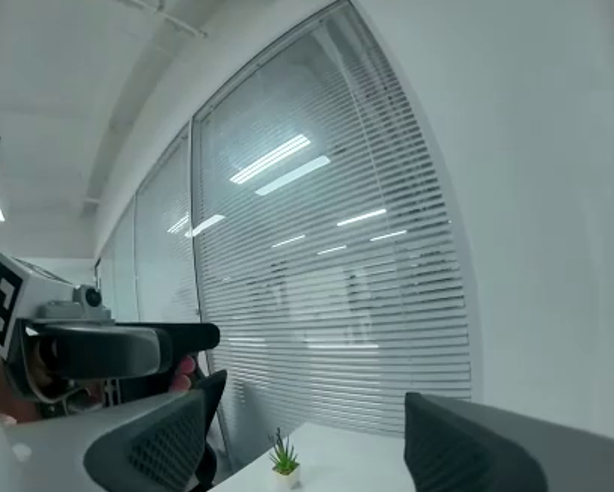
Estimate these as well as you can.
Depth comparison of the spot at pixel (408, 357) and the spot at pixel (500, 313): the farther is the spot at pixel (408, 357).
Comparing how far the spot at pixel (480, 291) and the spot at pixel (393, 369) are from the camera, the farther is the spot at pixel (393, 369).
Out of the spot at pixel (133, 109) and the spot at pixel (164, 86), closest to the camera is the spot at pixel (164, 86).
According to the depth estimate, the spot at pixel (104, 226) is 2.96 metres from the camera.
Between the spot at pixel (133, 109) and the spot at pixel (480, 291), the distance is 3.73 metres.
